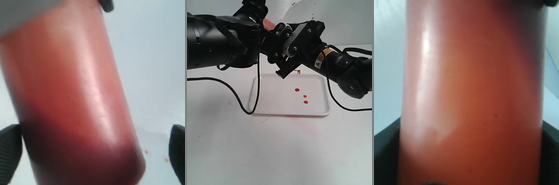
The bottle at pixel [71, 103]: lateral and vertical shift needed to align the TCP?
Left 0.4 inches / up 1.6 inches.

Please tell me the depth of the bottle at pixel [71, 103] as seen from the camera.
3.2 inches.

